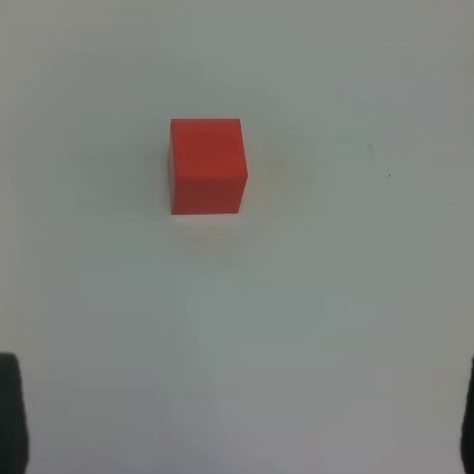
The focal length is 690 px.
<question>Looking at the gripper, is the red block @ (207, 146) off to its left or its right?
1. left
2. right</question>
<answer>1. left</answer>
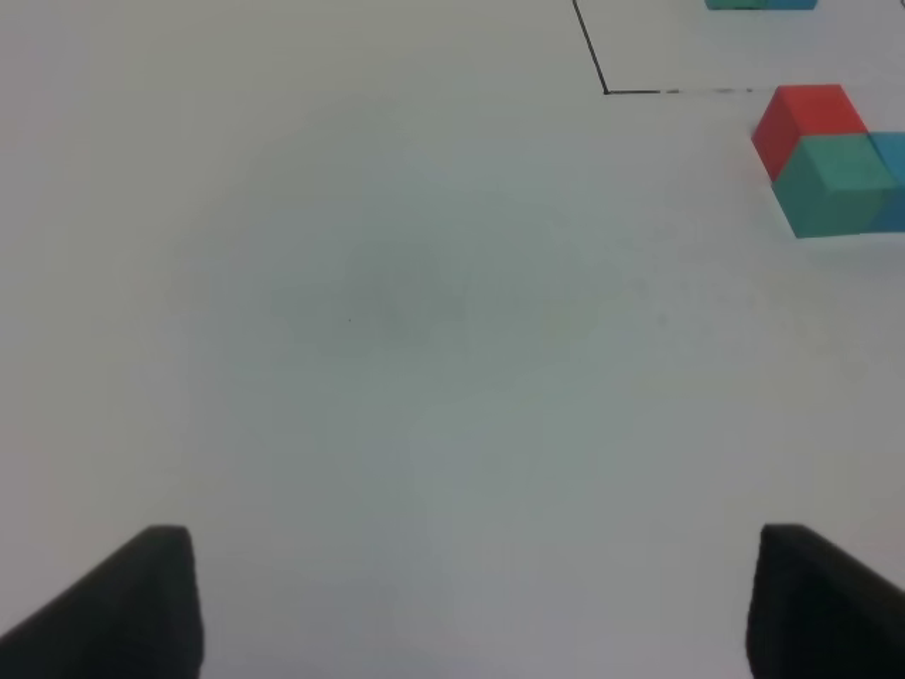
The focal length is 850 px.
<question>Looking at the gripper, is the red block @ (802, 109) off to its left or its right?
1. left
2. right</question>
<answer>2. right</answer>
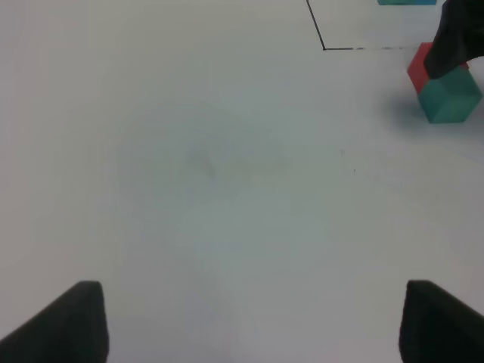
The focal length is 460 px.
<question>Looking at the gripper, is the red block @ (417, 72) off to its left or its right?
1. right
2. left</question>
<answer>1. right</answer>
